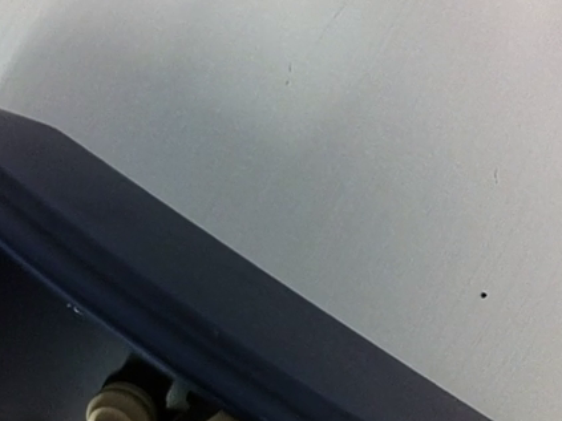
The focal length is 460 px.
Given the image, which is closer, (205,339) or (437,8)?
(205,339)

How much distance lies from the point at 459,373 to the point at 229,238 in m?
0.060

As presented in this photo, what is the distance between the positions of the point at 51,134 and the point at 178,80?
0.029 metres

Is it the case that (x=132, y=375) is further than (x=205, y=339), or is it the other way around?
(x=132, y=375)

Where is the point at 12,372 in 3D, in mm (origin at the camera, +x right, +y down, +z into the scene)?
(-66, 39, 94)

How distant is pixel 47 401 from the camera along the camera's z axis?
3.70 inches

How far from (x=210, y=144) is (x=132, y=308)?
6.1 centimetres

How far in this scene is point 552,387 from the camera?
0.307 ft

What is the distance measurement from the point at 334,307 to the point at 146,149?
0.052 m

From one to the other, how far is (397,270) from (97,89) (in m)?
0.077

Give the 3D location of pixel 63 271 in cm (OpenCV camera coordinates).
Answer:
(-1.9, 0.5, 3.7)

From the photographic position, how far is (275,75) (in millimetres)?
94

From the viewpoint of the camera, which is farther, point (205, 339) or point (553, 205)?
point (553, 205)

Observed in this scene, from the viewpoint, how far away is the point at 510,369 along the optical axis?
94 millimetres

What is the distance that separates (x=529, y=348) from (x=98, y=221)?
0.096 metres

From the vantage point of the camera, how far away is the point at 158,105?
0.095 meters

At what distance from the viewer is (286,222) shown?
9.4 cm

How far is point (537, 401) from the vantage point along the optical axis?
94mm

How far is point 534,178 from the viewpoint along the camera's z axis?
0.307 feet

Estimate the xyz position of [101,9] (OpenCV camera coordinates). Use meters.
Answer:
(-0.042, -0.048, 0.095)

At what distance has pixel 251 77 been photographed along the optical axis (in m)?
0.095
